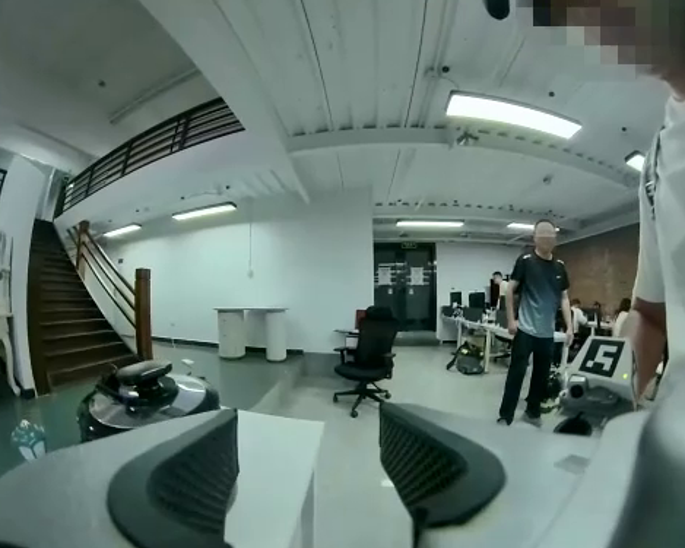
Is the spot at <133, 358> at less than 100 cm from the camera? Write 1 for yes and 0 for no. 0
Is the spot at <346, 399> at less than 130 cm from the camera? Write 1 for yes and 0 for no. 0
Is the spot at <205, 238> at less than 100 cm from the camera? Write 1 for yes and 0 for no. 0
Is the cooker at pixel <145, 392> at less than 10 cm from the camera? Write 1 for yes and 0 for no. 0
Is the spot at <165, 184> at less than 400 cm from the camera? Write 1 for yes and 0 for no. 1
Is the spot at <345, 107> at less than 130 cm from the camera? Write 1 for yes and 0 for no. 0
